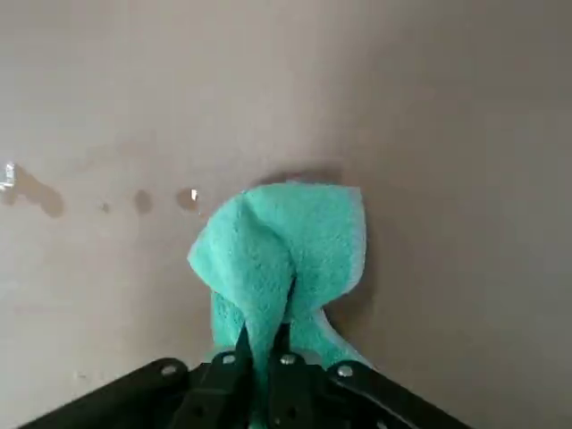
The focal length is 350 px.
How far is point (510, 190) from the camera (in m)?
0.145
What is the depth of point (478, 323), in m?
0.168
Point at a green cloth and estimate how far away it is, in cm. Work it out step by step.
Position in the image: (279, 234)
Edges: (261, 186), (313, 350)
Span in pixels = sqrt((313 - 261)**2 + (350 - 186)**2) = 172 px
Actual span ~ 6.9 cm
Distance from the camera = focal length * actual span / span in pixels = 350 * 6.9 / 172 = 14.0 cm
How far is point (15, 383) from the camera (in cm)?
28.4
